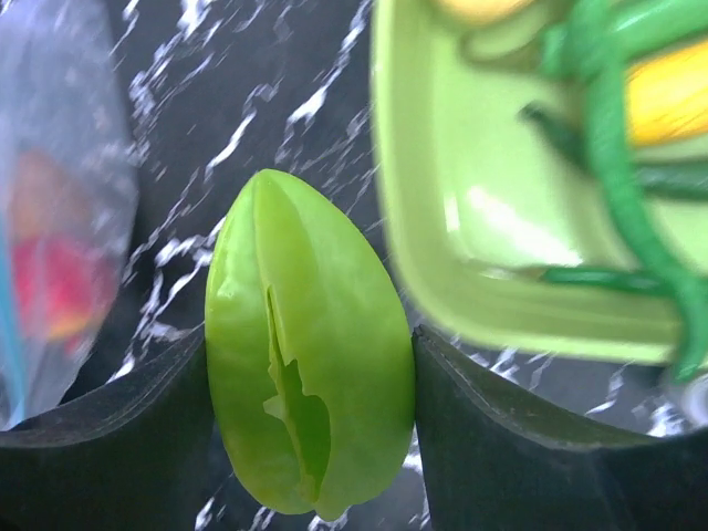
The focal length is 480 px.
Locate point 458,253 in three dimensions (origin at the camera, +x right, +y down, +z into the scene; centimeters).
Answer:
(7.0, -0.8, 32.8)

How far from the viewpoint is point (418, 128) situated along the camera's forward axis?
0.313 metres

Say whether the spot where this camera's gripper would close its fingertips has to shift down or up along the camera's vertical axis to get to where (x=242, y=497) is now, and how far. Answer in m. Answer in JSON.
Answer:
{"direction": "down", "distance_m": 0.166}

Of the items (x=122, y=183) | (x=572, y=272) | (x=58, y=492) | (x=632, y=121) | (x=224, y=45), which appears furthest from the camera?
(x=122, y=183)

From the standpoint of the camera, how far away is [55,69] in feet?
1.299

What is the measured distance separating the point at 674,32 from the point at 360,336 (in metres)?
0.279

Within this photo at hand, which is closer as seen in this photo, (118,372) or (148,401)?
(148,401)

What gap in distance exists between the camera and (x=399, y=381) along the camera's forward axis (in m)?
0.130

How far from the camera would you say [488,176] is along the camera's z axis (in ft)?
1.064

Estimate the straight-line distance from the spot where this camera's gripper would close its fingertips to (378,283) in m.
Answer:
0.032

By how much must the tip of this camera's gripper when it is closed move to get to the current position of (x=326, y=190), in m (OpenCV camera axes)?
(-0.008, -0.075, 0.203)

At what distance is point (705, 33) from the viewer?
11.33 inches

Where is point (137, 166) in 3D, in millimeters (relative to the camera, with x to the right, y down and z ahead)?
(-178, -82, 384)

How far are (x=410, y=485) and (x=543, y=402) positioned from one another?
0.963 ft

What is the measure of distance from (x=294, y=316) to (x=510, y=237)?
0.794 ft

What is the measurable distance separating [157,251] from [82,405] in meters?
0.325

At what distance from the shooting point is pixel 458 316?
258mm

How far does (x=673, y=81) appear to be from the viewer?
0.262 m

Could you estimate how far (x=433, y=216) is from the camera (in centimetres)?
32.2

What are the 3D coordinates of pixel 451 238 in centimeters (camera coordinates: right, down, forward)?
(6.5, -1.8, 32.9)

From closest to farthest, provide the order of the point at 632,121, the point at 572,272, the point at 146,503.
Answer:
the point at 146,503, the point at 632,121, the point at 572,272

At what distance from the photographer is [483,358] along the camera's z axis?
0.334 metres

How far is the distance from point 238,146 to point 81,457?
1.088ft

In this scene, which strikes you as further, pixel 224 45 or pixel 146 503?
pixel 224 45

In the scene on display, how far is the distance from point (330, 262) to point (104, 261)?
1.044ft

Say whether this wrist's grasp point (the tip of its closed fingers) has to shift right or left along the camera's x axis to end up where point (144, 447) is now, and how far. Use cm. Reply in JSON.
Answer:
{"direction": "left", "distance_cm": 2.4}

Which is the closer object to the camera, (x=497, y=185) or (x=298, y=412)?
(x=298, y=412)
